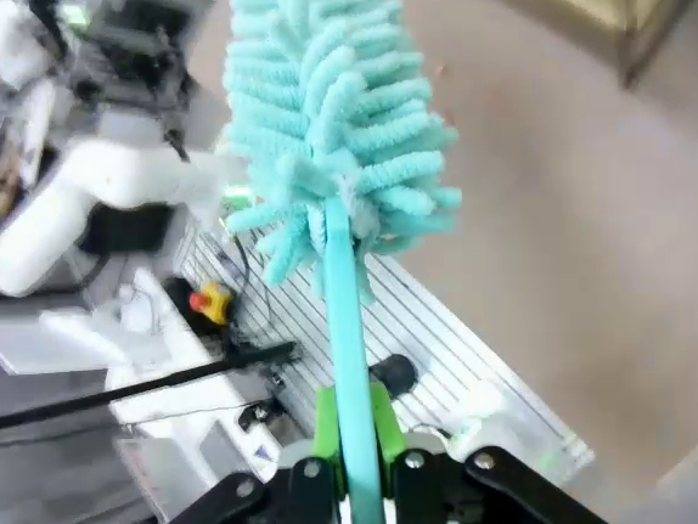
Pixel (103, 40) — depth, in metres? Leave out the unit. 1.74
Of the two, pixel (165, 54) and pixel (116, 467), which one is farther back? pixel (116, 467)
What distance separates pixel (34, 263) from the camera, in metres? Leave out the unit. 0.63
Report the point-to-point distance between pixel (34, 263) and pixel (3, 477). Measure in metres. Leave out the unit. 2.24
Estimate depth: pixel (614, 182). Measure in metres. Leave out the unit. 0.46
